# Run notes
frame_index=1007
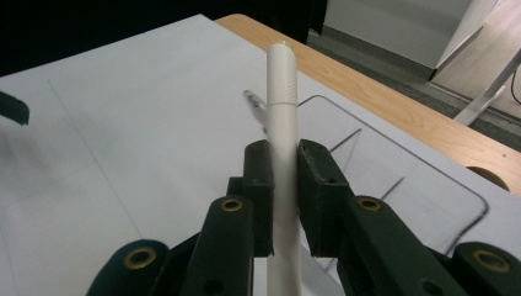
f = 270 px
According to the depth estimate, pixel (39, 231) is 23.9cm from the camera.
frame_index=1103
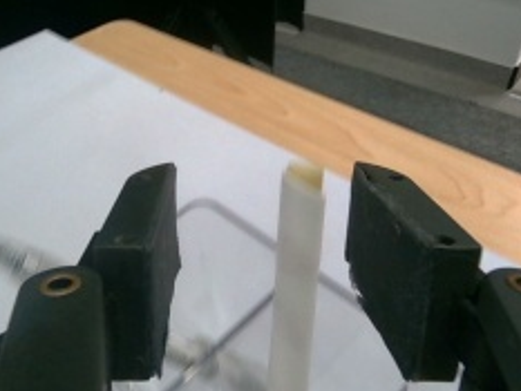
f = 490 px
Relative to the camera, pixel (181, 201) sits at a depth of 31.5cm.
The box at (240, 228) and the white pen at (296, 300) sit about 15.7cm from each other.
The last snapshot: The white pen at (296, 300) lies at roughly 14.1cm from the camera.
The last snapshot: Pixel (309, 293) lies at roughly 14.1cm from the camera.
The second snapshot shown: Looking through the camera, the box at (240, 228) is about 29.6cm away.
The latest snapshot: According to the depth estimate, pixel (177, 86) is 45.7cm from the camera.
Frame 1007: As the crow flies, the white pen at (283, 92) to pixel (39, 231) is 27.1cm.
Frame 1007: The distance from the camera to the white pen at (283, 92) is 8.9cm.
